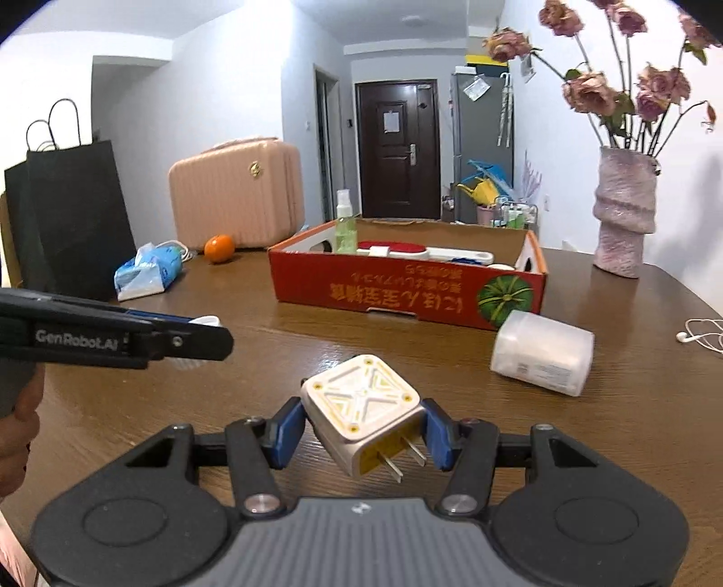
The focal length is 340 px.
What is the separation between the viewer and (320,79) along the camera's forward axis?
307.4 cm

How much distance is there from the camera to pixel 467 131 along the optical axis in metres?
2.518

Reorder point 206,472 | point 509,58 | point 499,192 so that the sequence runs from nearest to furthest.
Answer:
1. point 206,472
2. point 509,58
3. point 499,192

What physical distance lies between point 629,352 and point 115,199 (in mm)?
884

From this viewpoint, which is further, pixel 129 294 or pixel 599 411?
pixel 129 294

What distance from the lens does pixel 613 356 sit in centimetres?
27.8

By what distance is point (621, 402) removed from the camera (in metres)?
0.219

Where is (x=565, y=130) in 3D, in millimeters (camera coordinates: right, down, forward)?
(970, -943, 1196)

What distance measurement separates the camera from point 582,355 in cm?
22.4

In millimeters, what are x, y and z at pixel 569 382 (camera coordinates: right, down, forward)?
(162, 44, 227)

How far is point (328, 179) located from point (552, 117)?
2.818 meters

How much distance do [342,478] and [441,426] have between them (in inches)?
4.44

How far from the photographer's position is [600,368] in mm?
265

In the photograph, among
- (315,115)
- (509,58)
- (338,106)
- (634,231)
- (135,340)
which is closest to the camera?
(135,340)

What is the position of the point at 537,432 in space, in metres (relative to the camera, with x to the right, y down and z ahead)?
(0.049, 0.030, 0.082)

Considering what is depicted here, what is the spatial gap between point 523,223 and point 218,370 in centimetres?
197.5

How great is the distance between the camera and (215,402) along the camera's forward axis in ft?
0.849

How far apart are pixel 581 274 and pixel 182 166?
32.94 inches

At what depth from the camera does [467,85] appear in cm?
230.0

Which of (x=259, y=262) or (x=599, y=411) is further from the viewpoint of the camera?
(x=259, y=262)

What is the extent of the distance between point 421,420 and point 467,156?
10.153 ft

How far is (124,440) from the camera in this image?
211mm

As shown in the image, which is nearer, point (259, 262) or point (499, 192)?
point (259, 262)
